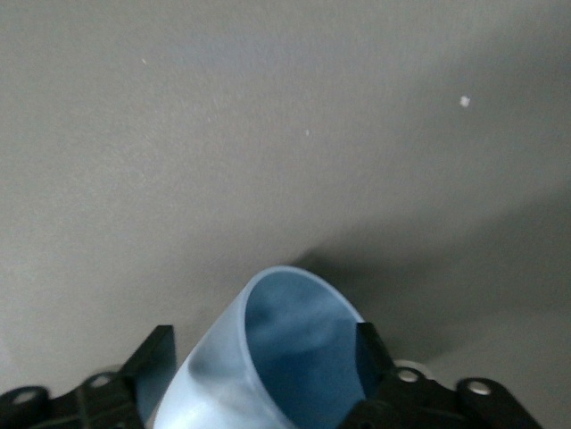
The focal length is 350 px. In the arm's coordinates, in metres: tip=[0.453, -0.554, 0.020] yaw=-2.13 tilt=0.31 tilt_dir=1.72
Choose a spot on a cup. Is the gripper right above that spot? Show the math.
Cup: at (268, 358)
Going straight down, the gripper lands at: (273, 335)
Error right in the picture ≈ -0.002 m
Error up in the picture ≈ -0.013 m
Picture right, in the arm's axes = (cos(yaw), sin(yaw)) = (cos(-2.13), sin(-2.13)) = (-0.531, -0.848)
Picture up, in the arm's axes = (-sin(yaw), cos(yaw)) = (0.848, -0.531)
Move = error right * picture right + error up * picture up = -0.002 * (-0.531, -0.848) + (-0.013) * (0.848, -0.531) = (-0.010, 0.009) m
Goal = tip + move = (0.453, -0.554) + (-0.010, 0.009) = (0.443, -0.545) m
Distance to move = sqrt((-0.010)^2 + 0.009^2) = 0.013 m
Lined up (within 0.02 m)? 0.013 < 0.02, so yes
